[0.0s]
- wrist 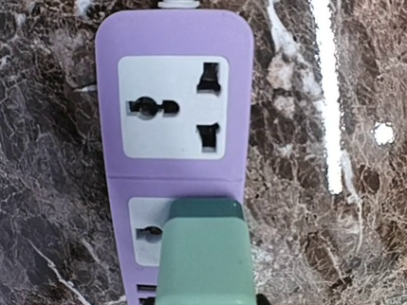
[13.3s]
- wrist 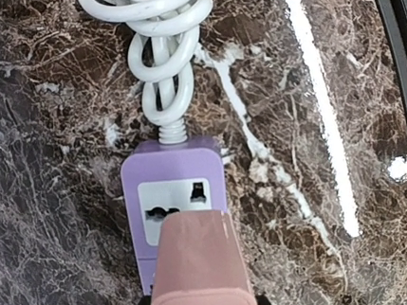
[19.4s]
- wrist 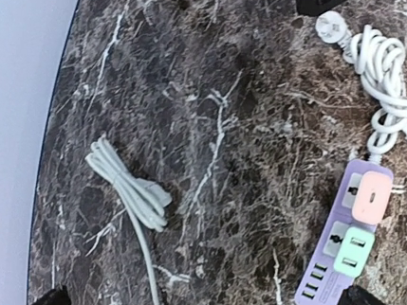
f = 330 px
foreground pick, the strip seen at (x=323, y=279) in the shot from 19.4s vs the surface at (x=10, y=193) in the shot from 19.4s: the strip seen at (x=323, y=279) in the shot from 19.4s
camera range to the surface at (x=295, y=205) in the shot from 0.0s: 15.1 cm
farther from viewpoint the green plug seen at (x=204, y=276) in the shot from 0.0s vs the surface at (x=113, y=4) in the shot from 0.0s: the surface at (x=113, y=4) in the shot from 0.0s
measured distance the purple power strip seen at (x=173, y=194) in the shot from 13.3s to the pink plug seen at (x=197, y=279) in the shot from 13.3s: 7.6 cm
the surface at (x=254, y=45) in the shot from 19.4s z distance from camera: 39.6 cm
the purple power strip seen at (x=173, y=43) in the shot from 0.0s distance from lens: 9.1 cm
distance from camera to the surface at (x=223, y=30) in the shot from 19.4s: 42.2 cm
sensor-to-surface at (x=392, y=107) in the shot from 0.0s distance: 13.0 cm
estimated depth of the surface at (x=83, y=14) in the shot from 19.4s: 58.9 cm
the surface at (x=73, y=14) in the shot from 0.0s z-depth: 11.5 cm
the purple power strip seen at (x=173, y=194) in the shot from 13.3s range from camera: 15.2 cm
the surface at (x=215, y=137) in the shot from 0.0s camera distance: 10.4 cm
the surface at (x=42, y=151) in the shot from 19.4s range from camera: 60.3 cm
